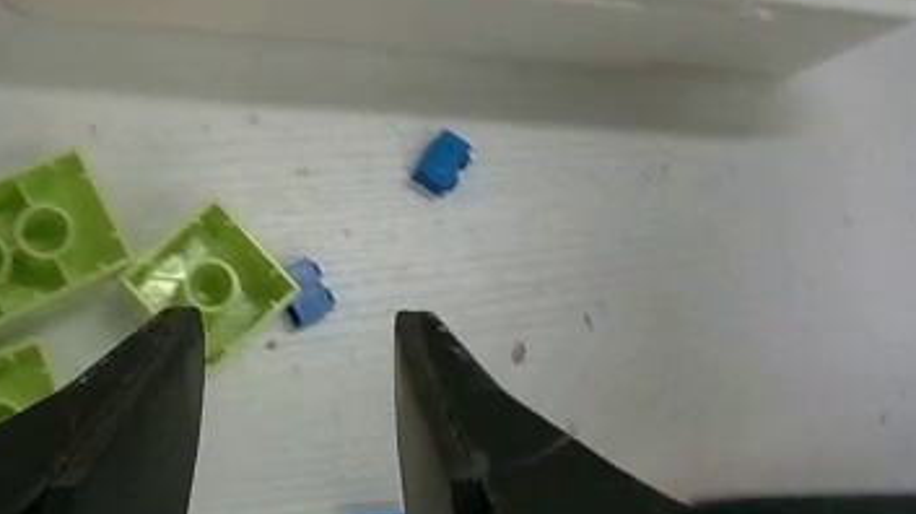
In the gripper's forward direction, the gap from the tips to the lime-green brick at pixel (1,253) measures 61 millimeters.
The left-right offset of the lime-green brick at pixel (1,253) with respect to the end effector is 75 millimeters left.
